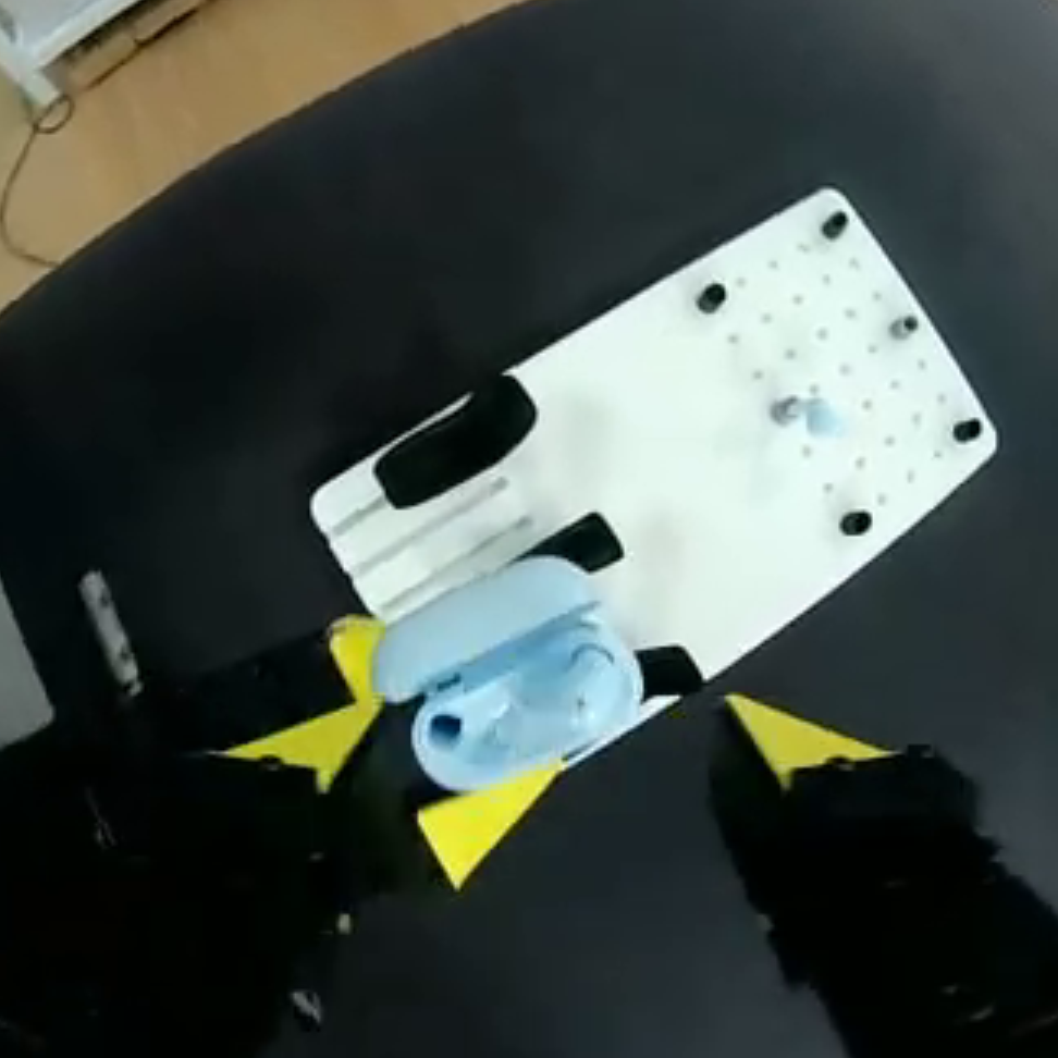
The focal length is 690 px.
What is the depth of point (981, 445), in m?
0.308
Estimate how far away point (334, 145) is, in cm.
30.9
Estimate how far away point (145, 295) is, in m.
0.293
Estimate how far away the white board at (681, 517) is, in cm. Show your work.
Physical span: about 15.5 cm
Opposite edges: (571, 337), (757, 640)
Apparent span = sqrt((757 - 571)^2 + (640 - 337)^2) = 356 px
Distance from the camera = focal length * physical span / apparent span = 690 * 15.5 / 356 = 30.0 cm
